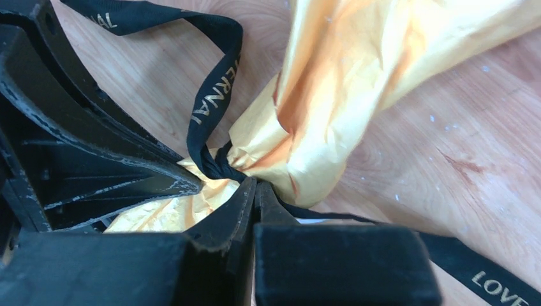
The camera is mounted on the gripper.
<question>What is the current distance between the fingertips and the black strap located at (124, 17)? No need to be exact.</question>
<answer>6 in</answer>
